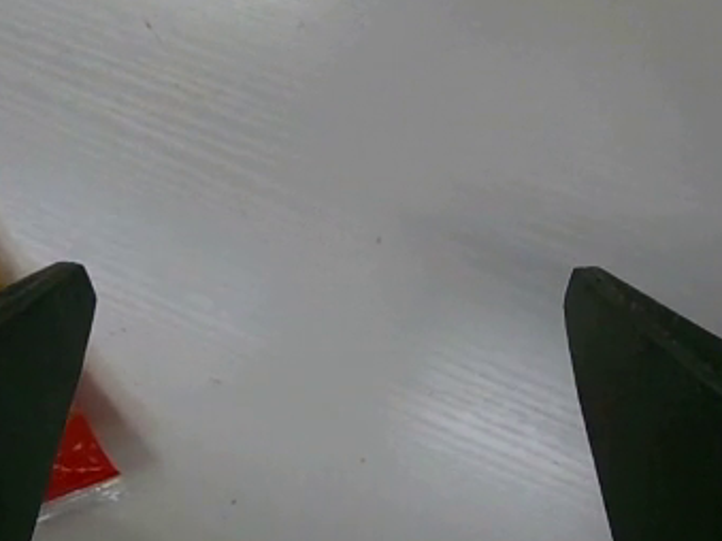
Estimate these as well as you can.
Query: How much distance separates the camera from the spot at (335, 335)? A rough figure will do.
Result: ~33 cm.
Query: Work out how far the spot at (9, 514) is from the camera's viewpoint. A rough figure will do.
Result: ~12 cm.
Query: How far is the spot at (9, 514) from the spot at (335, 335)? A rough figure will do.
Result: ~21 cm.
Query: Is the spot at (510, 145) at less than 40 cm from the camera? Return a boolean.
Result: True
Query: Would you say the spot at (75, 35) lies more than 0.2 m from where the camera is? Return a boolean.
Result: True
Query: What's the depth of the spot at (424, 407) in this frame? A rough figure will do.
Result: ~33 cm.
